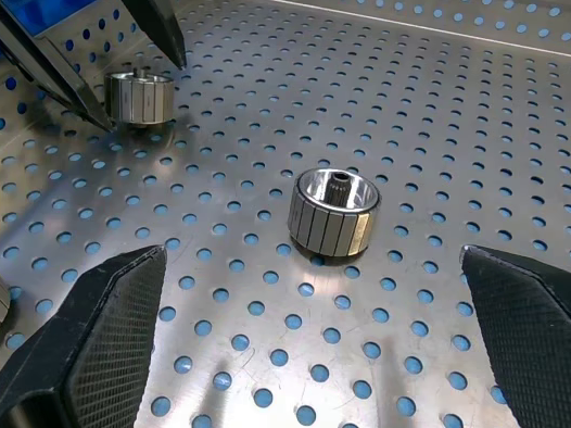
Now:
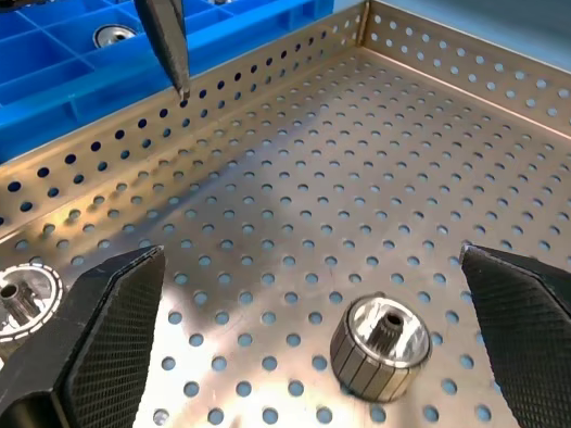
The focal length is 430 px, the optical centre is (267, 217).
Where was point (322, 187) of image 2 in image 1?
[224, 109]
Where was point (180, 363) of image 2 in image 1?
hidden
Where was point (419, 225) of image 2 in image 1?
[323, 119]
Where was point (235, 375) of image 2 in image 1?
[204, 287]
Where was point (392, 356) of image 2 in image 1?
[347, 211]
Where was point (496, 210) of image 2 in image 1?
[381, 93]
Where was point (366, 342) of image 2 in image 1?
[321, 207]
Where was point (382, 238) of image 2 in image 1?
[295, 137]
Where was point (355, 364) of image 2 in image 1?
[317, 232]
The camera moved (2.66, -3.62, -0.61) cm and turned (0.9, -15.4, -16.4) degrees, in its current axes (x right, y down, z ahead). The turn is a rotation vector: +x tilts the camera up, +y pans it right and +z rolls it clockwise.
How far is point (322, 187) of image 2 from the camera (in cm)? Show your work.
In image 1: (224, 109)
Lens distortion: small
With the camera's turn undone = (224, 109) rotated by (-0.9, 15.4, 16.4) degrees = (371, 123)
Parallax in y = 123 − 187 = -64 px
Pixels from centre = 123 − 217 = -94 px
Depth = (focal length × move down − pixels from centre × move ahead) ÷ parallax = (430 × (-3.62) − (-94) × (-0.61)) ÷ (-64) = (-1556.6 − 57.34) ÷ (-64) = -1613.94 ÷ (-64) = 25.2 cm
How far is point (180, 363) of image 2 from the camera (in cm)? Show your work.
In image 1: hidden, so can't triangulate
Estimated depth ≈ 17.9 cm
